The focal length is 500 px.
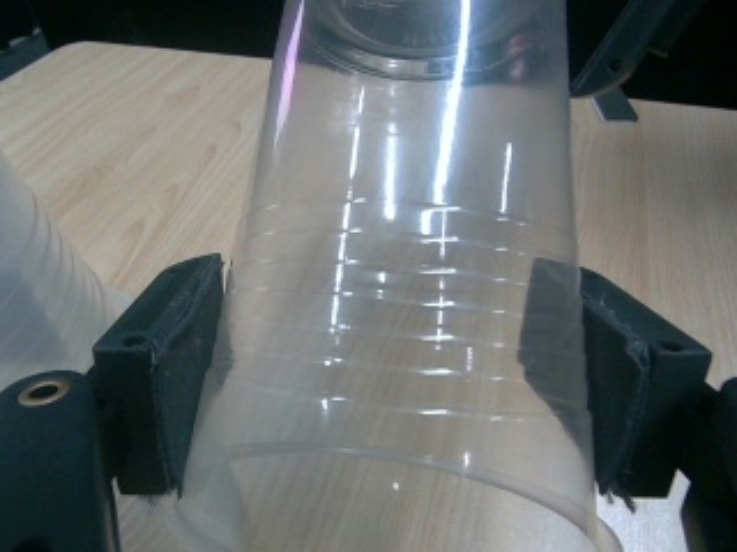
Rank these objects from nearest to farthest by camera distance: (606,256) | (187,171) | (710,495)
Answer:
(710,495) < (606,256) < (187,171)

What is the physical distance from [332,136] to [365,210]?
14mm

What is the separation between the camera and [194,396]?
0.080 m

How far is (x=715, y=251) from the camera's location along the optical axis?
26.4 cm

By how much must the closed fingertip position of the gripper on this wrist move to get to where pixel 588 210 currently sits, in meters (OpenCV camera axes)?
(0.121, -0.044, 0.174)

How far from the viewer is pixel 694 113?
0.356m

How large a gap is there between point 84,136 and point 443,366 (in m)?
0.378

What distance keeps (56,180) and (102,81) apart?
0.490 feet

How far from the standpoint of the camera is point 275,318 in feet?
0.252

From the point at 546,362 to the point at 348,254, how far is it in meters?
0.033

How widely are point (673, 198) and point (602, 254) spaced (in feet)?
0.225

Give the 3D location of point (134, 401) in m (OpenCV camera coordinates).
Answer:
(-0.033, 0.018, 0.068)

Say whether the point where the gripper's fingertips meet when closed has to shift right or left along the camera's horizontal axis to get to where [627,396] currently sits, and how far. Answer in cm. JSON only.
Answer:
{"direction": "right", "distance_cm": 3.5}

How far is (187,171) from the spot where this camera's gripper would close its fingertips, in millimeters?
251

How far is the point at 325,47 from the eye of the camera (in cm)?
8.4

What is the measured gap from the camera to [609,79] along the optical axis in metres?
0.134

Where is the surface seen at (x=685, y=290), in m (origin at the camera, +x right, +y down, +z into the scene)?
(0.148, 0.007, 0.246)

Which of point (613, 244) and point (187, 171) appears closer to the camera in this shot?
point (613, 244)

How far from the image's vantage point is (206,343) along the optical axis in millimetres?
84

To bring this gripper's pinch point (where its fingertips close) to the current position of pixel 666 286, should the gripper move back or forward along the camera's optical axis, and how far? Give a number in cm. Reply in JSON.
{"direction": "forward", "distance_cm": 13.4}

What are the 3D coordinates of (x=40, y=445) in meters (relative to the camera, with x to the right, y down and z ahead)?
(-0.038, 0.020, 0.054)

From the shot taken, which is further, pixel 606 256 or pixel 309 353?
pixel 606 256

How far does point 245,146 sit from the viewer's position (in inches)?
13.36

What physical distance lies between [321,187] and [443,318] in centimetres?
2.8

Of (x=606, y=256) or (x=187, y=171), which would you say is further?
(x=187, y=171)

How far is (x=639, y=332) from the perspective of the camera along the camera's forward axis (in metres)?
0.072

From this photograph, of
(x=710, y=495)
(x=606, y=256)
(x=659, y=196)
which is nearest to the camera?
(x=710, y=495)
